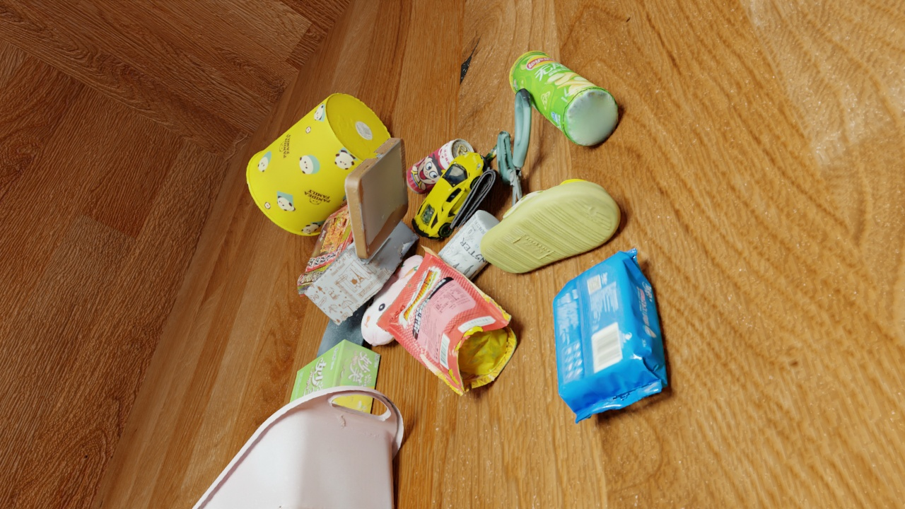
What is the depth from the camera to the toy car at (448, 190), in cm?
100.1
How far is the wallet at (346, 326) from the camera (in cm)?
107.4
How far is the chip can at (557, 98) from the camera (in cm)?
85.0
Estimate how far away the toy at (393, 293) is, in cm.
99.8
